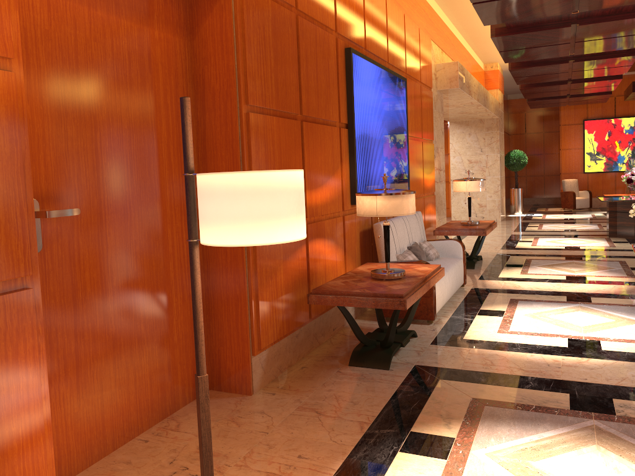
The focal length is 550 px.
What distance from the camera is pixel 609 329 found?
4.70 metres

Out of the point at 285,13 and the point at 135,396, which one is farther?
the point at 285,13

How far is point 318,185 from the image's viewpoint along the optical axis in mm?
4493

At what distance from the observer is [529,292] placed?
622 centimetres

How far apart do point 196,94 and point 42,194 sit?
1.33 m

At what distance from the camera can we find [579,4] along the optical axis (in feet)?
21.1

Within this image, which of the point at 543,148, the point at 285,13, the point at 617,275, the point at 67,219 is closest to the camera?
the point at 67,219

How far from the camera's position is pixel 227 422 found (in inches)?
127

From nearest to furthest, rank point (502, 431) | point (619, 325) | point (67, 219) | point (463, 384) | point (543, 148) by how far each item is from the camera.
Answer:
point (67, 219) < point (502, 431) < point (463, 384) < point (619, 325) < point (543, 148)

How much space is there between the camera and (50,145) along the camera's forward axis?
258 centimetres

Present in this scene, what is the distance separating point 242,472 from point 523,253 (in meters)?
7.46

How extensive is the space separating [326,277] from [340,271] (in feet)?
1.09

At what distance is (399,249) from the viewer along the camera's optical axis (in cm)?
555

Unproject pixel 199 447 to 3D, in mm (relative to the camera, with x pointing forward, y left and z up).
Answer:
(1671, 357, -705)

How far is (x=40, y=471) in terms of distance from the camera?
2.09 metres

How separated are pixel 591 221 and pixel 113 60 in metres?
13.3

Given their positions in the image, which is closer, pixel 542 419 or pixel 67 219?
pixel 67 219

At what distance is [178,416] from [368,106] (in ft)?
11.3

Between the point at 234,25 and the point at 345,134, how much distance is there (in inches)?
73.0

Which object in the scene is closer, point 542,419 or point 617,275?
point 542,419

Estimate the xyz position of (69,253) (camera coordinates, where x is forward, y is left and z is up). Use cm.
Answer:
(267, 121, -18)

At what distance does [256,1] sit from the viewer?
3.61m

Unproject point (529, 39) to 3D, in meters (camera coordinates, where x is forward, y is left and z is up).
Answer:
(8.10, -3.13, 2.60)
